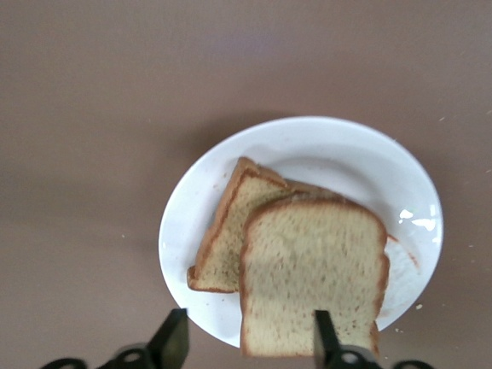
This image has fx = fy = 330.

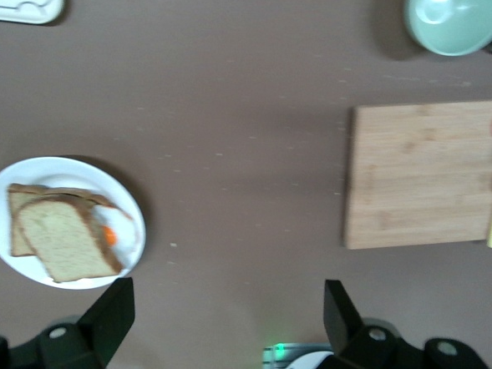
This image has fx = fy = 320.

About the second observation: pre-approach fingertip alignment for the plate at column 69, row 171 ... Left: 10 inches, then up: 1 inch.
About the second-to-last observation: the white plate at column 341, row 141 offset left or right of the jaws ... Right: 2 inches.
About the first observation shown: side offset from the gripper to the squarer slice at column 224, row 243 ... Left: 1 inch.
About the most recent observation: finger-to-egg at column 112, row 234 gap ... 14 inches.
